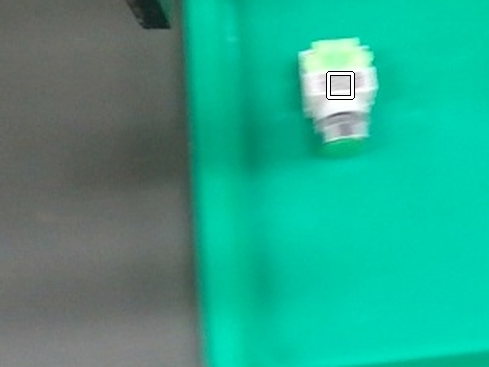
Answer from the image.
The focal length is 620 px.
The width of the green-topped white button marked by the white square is 0.039 metres.
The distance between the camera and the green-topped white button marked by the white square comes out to 0.345 metres.
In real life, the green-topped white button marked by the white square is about 0.064 metres long.
